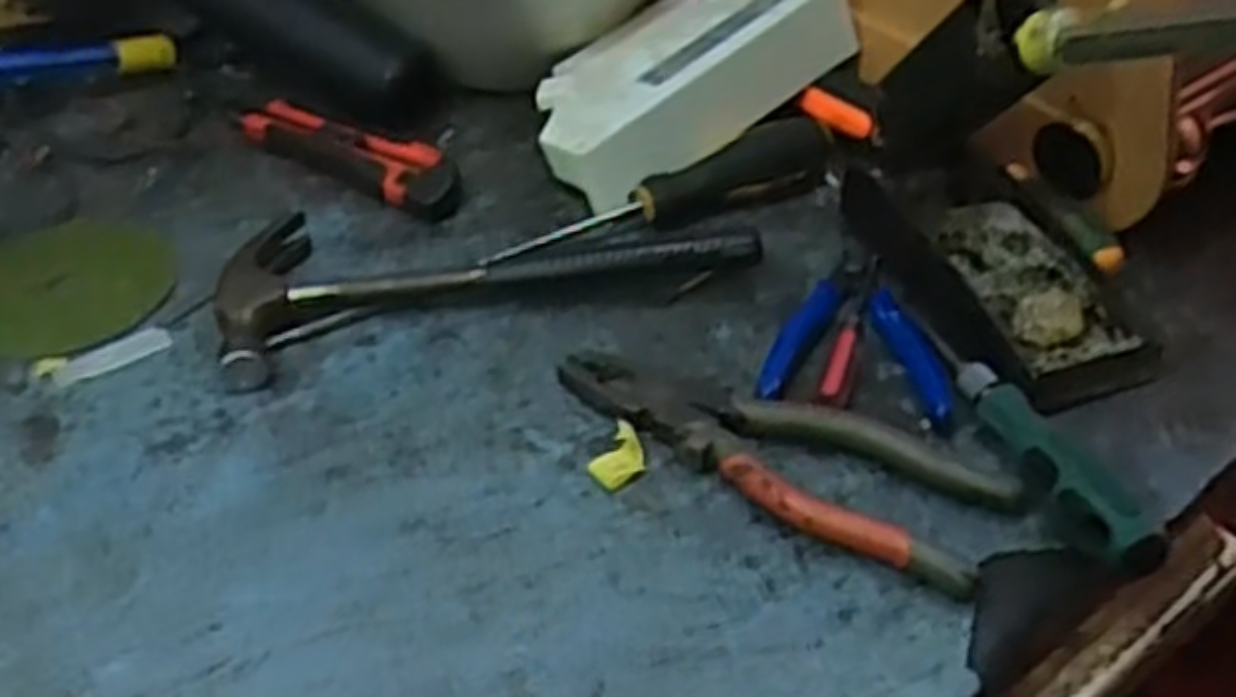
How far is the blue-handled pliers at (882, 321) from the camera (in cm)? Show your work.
Edge pixels: (755, 383), (954, 422)
Real size parallel to the image plane: about 9.2 cm
Size in pixels = sqrt((954 - 755)^2 + (422 - 383)^2) = 203 px
Focal length: about 1320 px
Distance = focal length * real size / size in pixels = 1320 * 9.2 / 203 = 59.8 cm
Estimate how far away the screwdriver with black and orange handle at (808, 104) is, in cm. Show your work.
Edge pixels: (477, 263), (867, 114)
Real size parallel to the image plane: about 21.6 cm
Size in pixels = sqrt((867 - 477)^2 + (263 - 114)^2) = 417 px
Distance = focal length * real size / size in pixels = 1320 * 21.6 / 417 = 68.4 cm
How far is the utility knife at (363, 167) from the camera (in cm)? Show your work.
Edge pixels: (244, 112), (457, 207)
Real size parallel to the image plane: about 12.5 cm
Size in pixels = sqrt((457 - 244)^2 + (207 - 112)^2) = 233 px
Distance = focal length * real size / size in pixels = 1320 * 12.5 / 233 = 70.8 cm
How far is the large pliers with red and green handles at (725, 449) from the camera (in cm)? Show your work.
Edge pixels: (573, 393), (973, 567)
Real size parallel to the image plane: about 17.8 cm
Size in pixels = sqrt((973 - 573)^2 + (567 - 393)^2) = 436 px
Distance = focal length * real size / size in pixels = 1320 * 17.8 / 436 = 53.9 cm
